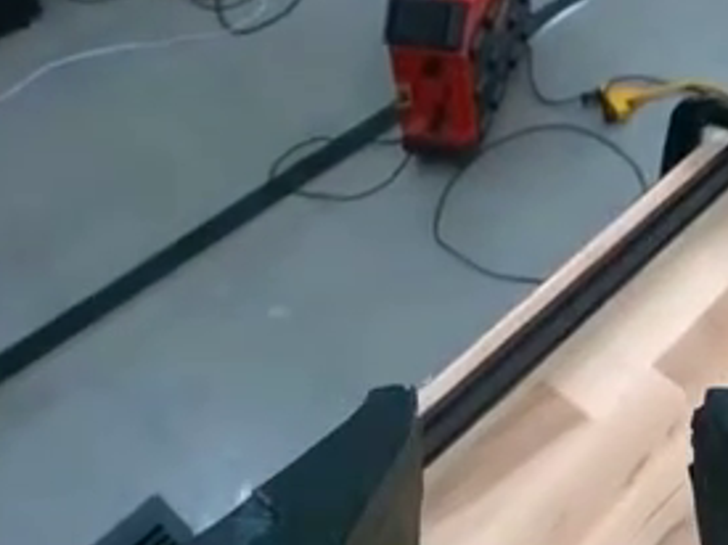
The spot at pixel column 215, row 284 is how far from the camera? 5.8 ft
Is the distance from the camera to the spot at pixel column 337, row 99 smaller than the distance from the camera to the spot at pixel column 544, row 316? (Y/N) N
Estimate the true distance between the spot at pixel column 128, row 212 and the spot at pixel column 676, row 220. 5.1 ft
I'd like the distance from the camera to the spot at pixel column 128, row 212. 6.4 ft
In this picture, how far from the camera is the spot at pixel column 668, row 75? 6.5 ft
What distance separates the spot at pixel column 104, row 324 from the camera? 5.8 ft
